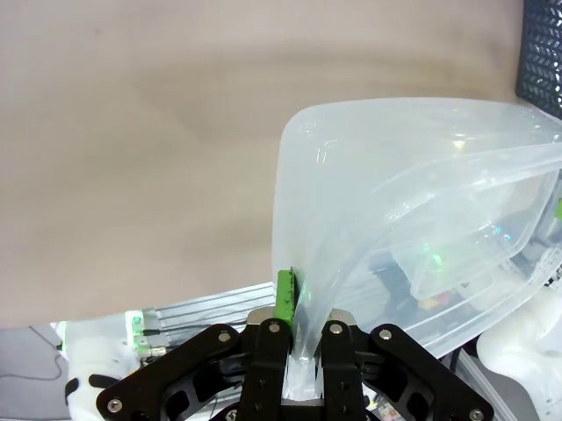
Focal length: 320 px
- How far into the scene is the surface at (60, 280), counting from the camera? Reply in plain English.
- Seen from the camera, the surface at (60, 280) lies at a depth of 31.8 cm.
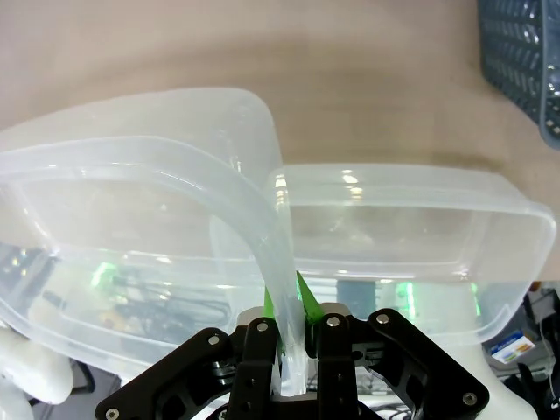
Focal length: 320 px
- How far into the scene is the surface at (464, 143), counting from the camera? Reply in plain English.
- Seen from the camera, the surface at (464, 143) lies at a depth of 28.4 cm.
